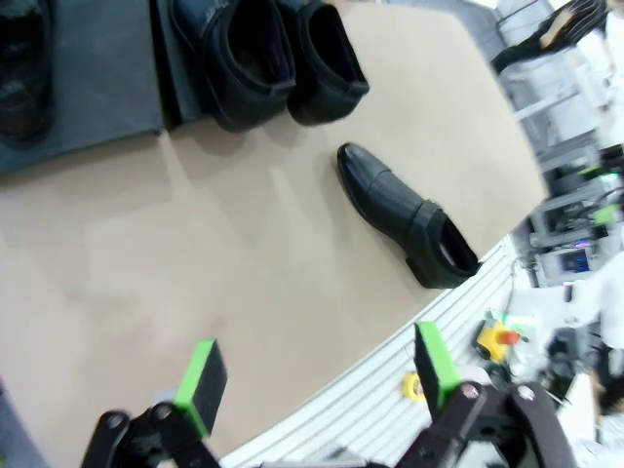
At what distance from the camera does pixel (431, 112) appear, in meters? 0.655 meters
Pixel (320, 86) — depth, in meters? 0.349 meters
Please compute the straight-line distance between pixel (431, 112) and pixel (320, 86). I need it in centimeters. 39.3 centimeters
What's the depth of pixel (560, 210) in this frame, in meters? 2.355 meters
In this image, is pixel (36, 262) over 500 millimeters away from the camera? no
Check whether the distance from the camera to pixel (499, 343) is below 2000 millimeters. yes
